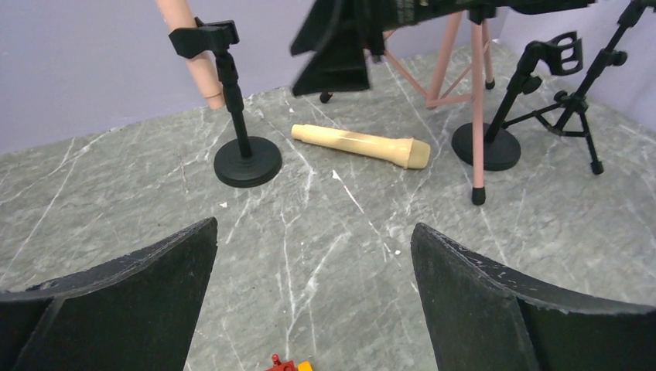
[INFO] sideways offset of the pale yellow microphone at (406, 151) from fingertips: right 12.6cm
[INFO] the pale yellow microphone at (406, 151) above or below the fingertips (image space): above
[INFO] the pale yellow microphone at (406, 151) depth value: 51.9cm
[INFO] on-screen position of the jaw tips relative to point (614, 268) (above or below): above
